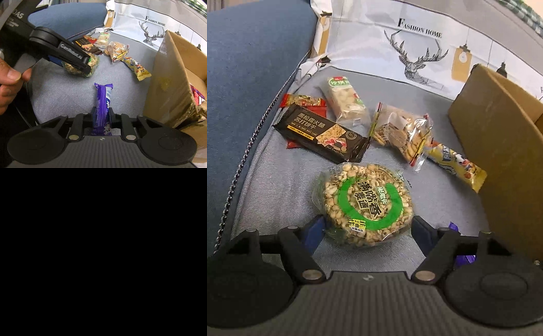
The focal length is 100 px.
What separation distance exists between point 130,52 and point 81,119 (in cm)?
32.5

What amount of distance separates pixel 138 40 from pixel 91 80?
1.204 feet

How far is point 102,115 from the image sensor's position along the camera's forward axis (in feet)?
0.419

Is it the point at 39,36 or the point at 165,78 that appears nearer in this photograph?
the point at 39,36

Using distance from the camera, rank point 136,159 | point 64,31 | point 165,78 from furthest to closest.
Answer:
point 64,31 → point 165,78 → point 136,159

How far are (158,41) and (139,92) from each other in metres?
0.425

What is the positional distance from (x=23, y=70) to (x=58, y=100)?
10.7 cm

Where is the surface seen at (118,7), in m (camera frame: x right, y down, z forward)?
(0.100, -0.511, 0.458)

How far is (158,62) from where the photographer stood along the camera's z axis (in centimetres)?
22.7

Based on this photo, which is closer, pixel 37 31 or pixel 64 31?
pixel 37 31

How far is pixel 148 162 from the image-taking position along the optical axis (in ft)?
0.107

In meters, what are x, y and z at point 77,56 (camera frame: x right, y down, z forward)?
(-0.031, -0.038, 0.112)

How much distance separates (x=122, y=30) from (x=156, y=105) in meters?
0.520

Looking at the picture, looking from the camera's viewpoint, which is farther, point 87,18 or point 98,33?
point 98,33

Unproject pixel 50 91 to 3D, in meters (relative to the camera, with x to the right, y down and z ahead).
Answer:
(-0.119, 0.011, 0.197)

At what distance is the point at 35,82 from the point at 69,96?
0.353ft

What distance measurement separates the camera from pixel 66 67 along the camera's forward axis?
0.196 metres

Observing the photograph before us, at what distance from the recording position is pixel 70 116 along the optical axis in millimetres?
169

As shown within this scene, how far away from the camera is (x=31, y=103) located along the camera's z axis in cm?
17.3

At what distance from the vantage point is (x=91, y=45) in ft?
0.989

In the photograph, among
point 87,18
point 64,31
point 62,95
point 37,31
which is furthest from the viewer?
point 87,18

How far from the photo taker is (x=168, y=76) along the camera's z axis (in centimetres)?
11.8

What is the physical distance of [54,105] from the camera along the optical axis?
0.588 feet
